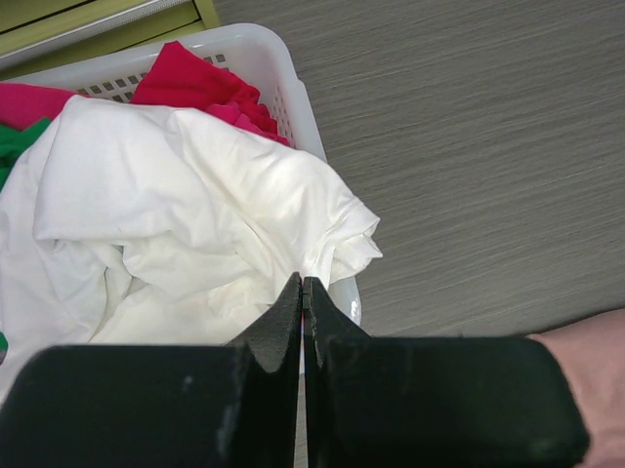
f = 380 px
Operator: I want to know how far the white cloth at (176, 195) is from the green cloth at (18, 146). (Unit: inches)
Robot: Straight line: 5.3 inches.
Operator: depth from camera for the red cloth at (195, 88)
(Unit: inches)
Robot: It's roughly 11.9 inches from the lens.
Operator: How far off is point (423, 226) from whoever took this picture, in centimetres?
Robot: Somewhere near 36.9 centimetres.
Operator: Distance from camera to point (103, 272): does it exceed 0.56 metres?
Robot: No
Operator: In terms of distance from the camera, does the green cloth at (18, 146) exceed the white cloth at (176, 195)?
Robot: Yes
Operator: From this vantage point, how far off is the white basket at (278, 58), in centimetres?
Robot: 29.0 centimetres, roughly.
